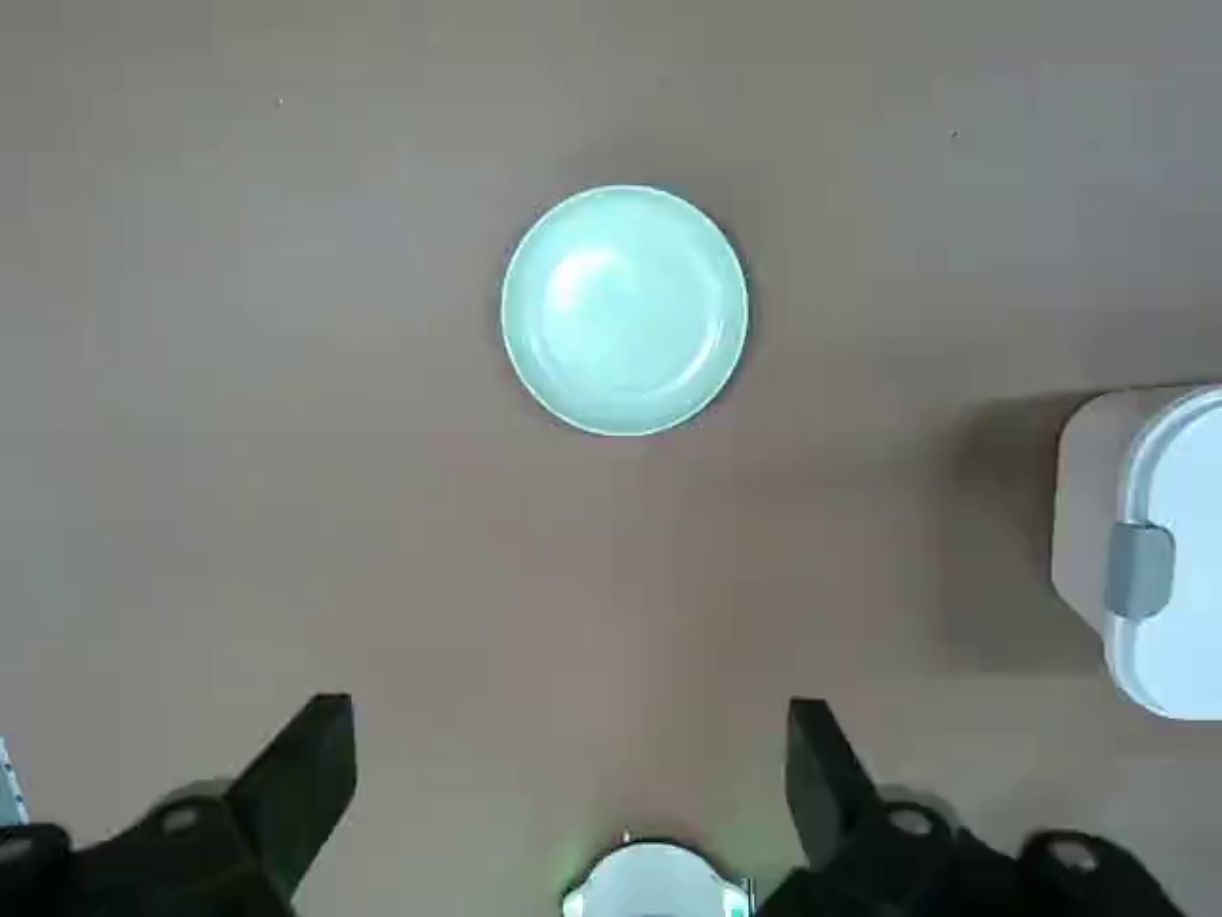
- Panning which way, right or left, would carry the box @ x=1146, y=554 out of view before it ever reaches the centre?
= left
- Suppose the image is cut in two down the middle and only the right piece is saved. Is the part of the box @ x=1146, y=554 in the saved piece?
= yes
